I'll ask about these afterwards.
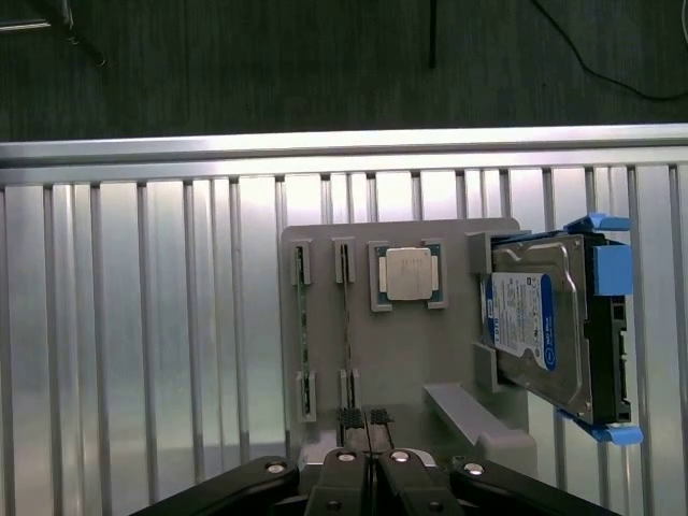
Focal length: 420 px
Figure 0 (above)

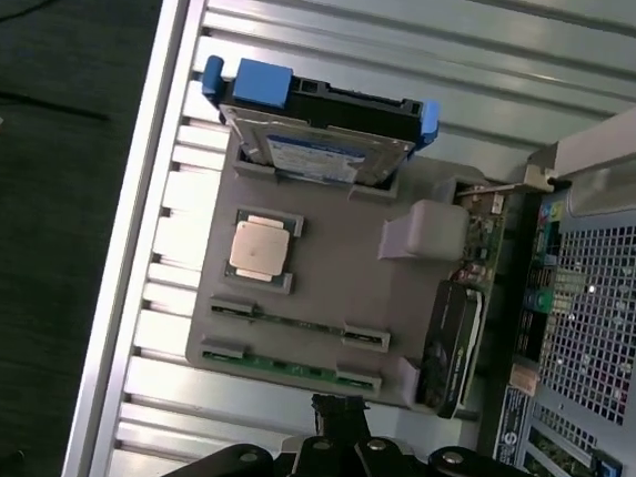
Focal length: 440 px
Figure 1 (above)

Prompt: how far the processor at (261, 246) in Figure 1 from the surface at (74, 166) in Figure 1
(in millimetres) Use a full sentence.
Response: Taking depth into account, the processor at (261, 246) in Figure 1 and the surface at (74, 166) in Figure 1 are 1120mm apart.

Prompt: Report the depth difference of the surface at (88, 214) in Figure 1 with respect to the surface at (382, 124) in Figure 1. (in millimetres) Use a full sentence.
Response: Compared with the surface at (382, 124) in Figure 1, the surface at (88, 214) in Figure 1 is farther from the lens by 1009mm.

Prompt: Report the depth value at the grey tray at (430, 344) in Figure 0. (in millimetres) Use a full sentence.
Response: The grey tray at (430, 344) in Figure 0 is at a depth of 364mm.

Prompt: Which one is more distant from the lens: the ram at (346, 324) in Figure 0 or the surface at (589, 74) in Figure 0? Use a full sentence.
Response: Of the ram at (346, 324) in Figure 0 and the surface at (589, 74) in Figure 0, the more distant from the viewpoint is the surface at (589, 74) in Figure 0.

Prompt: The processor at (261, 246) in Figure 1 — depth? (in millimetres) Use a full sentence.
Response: From the lens, the processor at (261, 246) in Figure 1 is about 349mm away.

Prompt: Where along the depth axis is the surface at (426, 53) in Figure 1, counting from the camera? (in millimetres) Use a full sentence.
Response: Relative to the camera, the surface at (426, 53) in Figure 1 sits at a depth of 385mm.

